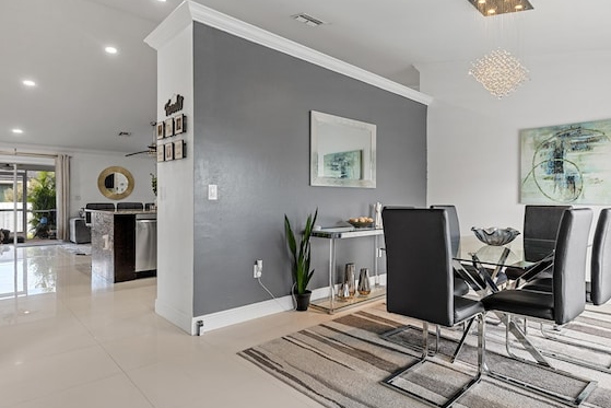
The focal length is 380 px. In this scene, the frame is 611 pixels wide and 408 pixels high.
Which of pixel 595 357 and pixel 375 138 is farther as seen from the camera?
pixel 375 138

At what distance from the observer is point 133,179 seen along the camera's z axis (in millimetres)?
11303

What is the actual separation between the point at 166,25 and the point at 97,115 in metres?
5.26

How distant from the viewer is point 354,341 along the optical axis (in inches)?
112

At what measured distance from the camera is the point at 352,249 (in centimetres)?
445

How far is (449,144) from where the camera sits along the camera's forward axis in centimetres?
526

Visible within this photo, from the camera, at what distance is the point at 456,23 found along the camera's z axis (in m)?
3.68

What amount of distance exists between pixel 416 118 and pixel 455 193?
3.82ft

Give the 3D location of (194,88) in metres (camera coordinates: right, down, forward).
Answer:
(-0.88, -0.92, 3.06)

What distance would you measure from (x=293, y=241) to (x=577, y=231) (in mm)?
2294

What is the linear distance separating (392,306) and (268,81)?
2.32m

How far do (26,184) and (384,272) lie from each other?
31.4 feet

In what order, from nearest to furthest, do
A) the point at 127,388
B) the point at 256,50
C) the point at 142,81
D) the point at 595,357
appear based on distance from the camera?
the point at 127,388
the point at 595,357
the point at 256,50
the point at 142,81

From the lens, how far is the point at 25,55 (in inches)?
200

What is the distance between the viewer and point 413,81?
5.74m

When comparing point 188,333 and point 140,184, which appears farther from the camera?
point 140,184

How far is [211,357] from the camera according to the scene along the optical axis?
2.61 meters

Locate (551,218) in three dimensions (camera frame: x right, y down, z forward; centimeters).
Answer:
(227, 13, 349)

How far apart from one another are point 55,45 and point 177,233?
346 centimetres

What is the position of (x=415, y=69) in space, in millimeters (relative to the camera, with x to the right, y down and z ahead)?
(1526, -1856, 5246)

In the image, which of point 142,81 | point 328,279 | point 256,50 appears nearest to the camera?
point 256,50

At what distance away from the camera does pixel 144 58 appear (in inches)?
213

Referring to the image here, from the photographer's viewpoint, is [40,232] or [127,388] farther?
[40,232]
